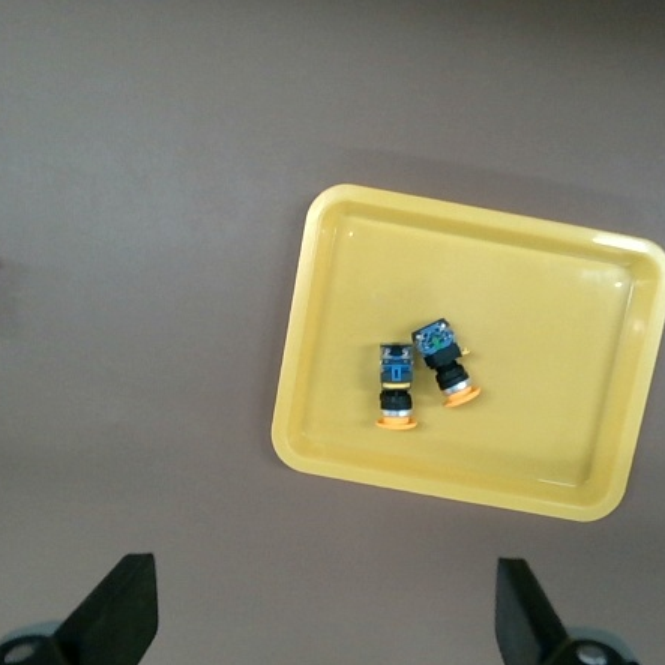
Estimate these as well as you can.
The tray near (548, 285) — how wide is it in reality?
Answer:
The physical width of the tray near (548, 285) comes out to 33.4 centimetres.
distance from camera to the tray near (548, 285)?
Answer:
From where the picture was taken, the tray near (548, 285) is about 54.6 centimetres away.
